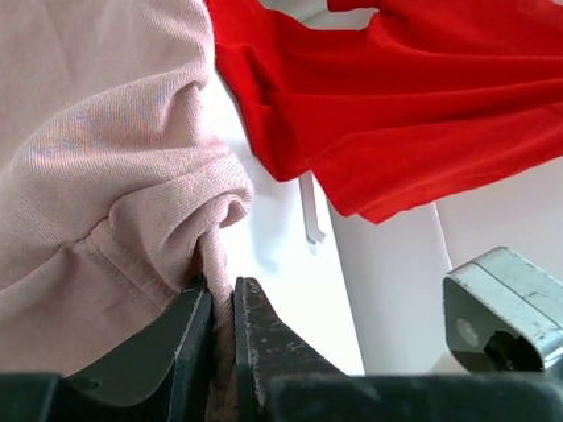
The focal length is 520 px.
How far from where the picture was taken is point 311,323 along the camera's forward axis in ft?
2.103

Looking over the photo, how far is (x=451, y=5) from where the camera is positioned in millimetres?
633

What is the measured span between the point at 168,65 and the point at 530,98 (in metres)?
0.438

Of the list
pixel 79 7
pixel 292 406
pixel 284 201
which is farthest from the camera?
pixel 284 201

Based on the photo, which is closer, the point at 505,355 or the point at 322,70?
the point at 505,355

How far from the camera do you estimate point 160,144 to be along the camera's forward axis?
0.135 metres

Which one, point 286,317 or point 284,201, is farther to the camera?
point 284,201

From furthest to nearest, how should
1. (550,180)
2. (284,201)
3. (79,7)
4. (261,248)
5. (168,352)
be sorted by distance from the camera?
(550,180), (284,201), (261,248), (79,7), (168,352)

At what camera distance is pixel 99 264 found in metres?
0.134

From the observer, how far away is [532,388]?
35 millimetres

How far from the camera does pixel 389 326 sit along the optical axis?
0.795 m

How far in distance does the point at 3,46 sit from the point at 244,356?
0.506 ft

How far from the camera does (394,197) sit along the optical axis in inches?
20.97

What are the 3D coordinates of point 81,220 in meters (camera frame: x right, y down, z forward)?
(-0.052, 0.003, 0.131)

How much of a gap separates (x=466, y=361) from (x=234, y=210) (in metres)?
0.105

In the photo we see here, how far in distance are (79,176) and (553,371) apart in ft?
0.447

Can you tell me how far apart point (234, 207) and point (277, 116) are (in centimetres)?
52.1

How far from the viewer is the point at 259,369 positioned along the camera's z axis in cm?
7.9

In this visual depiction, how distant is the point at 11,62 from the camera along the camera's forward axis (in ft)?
0.578

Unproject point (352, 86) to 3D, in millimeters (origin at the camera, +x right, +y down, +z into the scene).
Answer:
(85, -150, 635)

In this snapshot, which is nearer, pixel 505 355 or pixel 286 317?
pixel 505 355

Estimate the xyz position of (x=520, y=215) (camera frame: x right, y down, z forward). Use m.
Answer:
(0.326, 0.007, 0.731)
